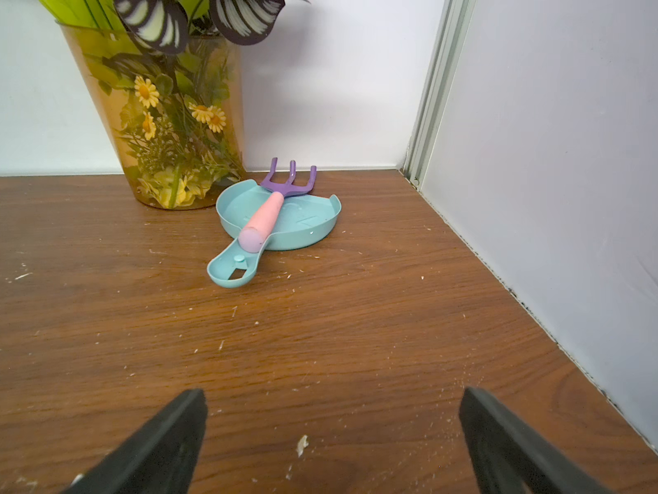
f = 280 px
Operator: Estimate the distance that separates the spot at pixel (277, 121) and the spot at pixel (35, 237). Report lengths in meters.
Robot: 0.338 m
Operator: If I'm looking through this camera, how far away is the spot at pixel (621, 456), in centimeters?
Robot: 18.1 cm
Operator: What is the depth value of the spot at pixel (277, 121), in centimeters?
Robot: 44.7 cm
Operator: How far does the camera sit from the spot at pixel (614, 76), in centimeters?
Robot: 24.5 cm
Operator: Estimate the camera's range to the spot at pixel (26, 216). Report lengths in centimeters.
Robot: 33.2 cm
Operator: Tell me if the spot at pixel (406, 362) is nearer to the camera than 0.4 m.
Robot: yes
